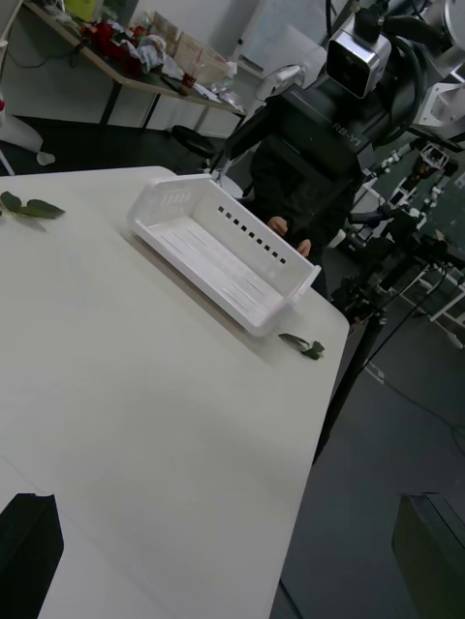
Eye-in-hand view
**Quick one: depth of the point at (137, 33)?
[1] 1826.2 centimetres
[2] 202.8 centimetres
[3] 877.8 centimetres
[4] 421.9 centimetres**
2

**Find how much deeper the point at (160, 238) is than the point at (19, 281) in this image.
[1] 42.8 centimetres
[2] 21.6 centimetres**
2

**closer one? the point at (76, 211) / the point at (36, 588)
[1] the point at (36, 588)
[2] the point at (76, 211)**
1

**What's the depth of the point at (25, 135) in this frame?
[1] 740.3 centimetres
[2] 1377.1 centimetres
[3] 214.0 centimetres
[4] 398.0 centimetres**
3

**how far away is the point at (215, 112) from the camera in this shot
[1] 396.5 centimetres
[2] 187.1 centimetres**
1

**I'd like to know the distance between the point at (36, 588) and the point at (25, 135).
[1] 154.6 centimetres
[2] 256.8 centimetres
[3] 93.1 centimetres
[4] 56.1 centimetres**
2

